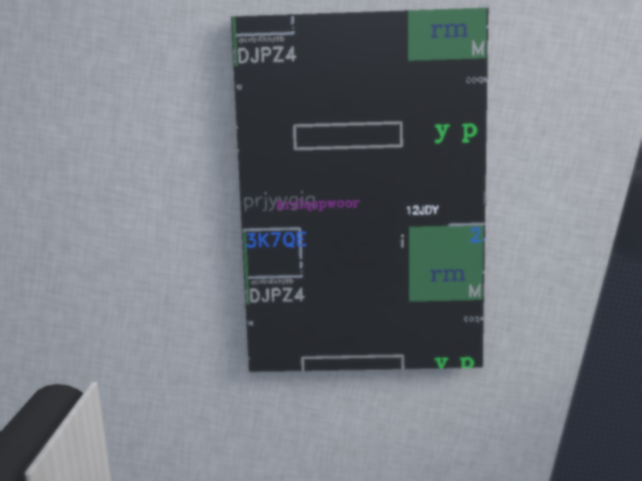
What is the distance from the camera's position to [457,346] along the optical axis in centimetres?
39.8

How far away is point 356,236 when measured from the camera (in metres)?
0.387

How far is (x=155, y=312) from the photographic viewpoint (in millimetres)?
413

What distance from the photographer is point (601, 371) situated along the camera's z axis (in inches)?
49.05

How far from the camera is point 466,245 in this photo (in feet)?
1.268

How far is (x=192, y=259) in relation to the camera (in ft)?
1.335

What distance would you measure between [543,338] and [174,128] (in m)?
0.274

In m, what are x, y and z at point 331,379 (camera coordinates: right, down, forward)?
(0.007, 0.093, 0.418)

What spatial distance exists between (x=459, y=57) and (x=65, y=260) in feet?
0.916

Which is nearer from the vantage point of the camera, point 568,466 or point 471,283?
point 471,283

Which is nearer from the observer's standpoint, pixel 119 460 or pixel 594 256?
pixel 594 256

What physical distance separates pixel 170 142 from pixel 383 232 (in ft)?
0.478

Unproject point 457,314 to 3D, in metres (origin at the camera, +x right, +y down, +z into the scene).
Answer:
(0.086, 0.046, 0.394)

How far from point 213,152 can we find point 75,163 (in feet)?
0.290

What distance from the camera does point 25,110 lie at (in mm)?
393

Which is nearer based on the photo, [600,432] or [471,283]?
[471,283]

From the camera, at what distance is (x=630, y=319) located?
1.227m
